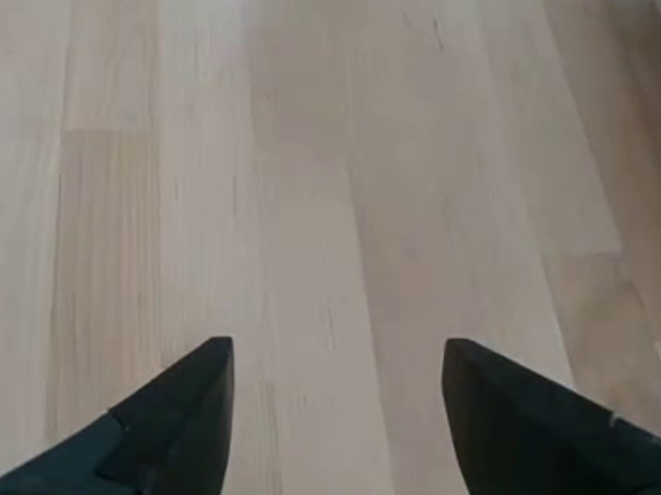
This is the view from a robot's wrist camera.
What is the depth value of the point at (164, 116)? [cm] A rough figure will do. 30 centimeters.
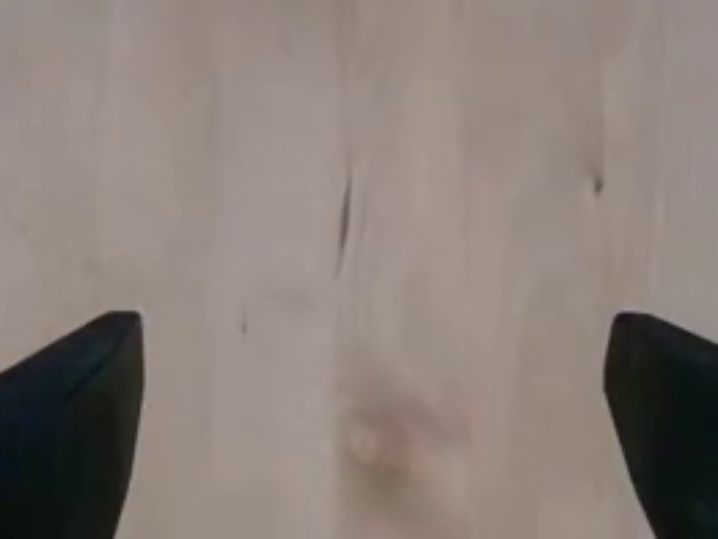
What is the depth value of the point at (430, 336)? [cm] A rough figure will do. 31 centimeters.
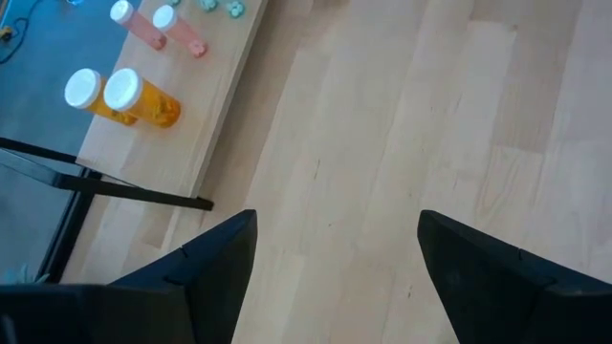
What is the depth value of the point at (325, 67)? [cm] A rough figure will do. 37 centimeters.
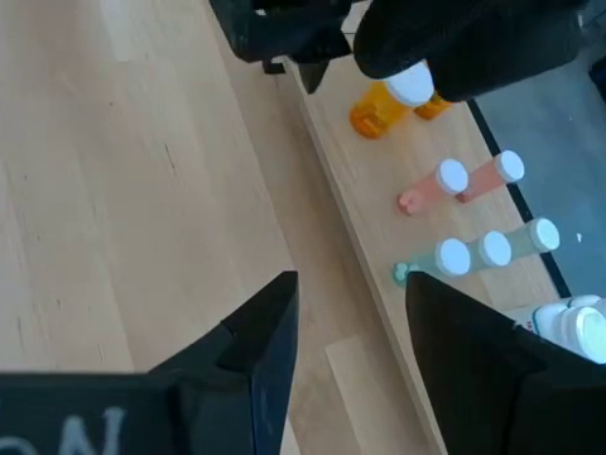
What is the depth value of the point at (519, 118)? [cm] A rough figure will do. 198 centimeters.
